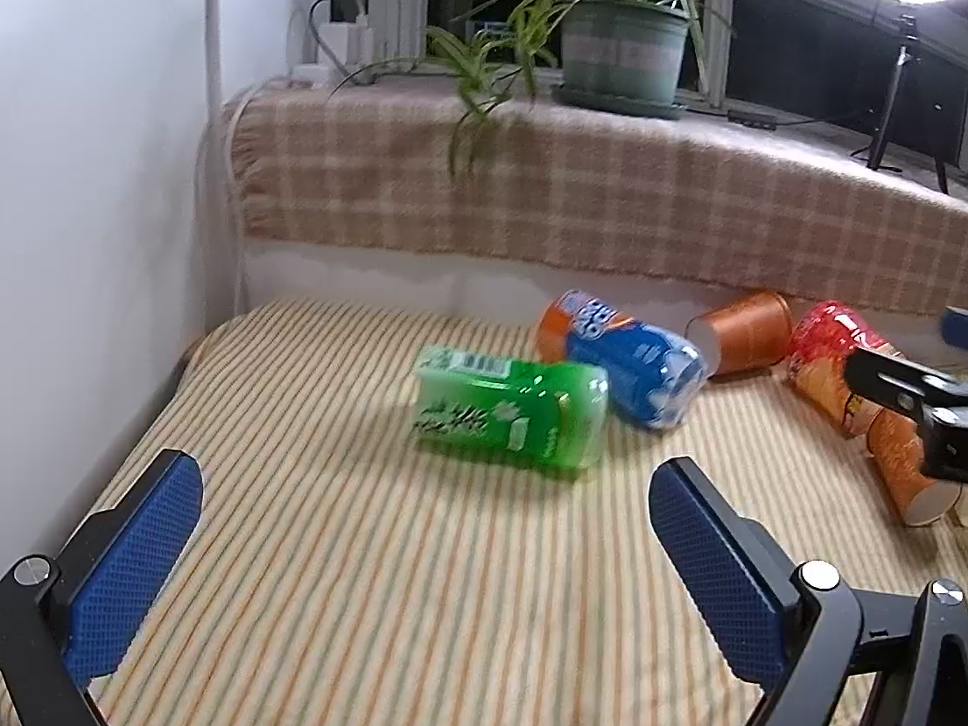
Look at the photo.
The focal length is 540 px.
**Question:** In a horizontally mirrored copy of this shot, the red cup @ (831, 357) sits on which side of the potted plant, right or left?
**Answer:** left

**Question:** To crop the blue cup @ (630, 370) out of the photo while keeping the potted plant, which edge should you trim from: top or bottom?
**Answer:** bottom

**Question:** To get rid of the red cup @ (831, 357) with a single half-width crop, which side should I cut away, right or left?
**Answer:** right

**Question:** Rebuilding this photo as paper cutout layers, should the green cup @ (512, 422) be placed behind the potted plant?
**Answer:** no

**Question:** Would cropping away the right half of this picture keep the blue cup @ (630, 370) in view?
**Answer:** no

